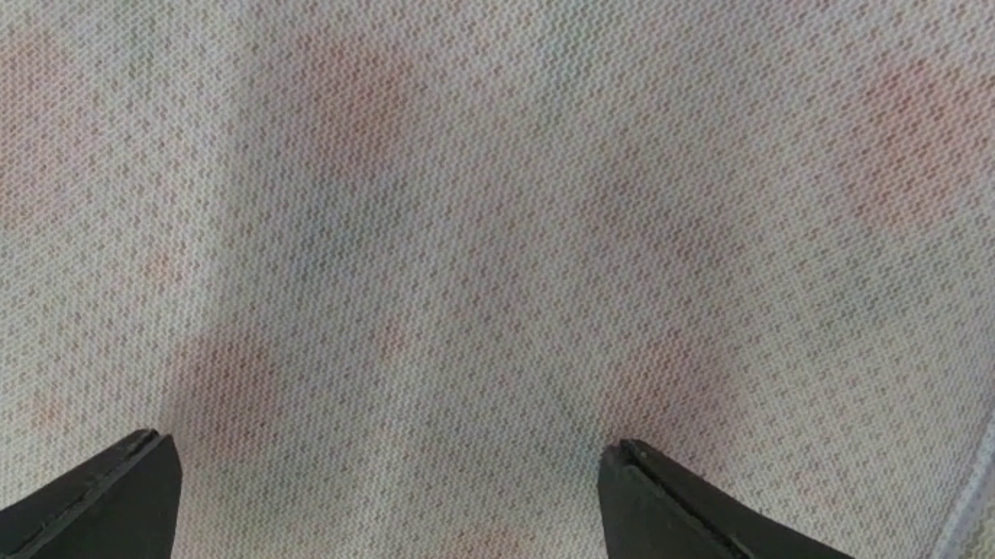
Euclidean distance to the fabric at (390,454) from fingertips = 0.7cm.
